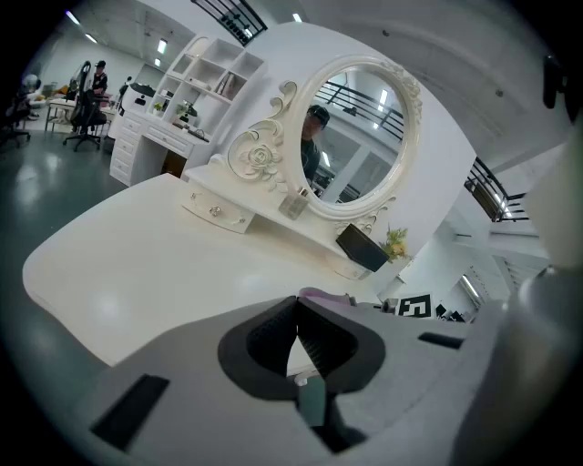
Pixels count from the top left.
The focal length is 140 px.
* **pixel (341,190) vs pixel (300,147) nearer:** Pixel (300,147)
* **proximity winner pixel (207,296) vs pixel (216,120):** Pixel (207,296)
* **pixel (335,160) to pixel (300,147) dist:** 3020 mm
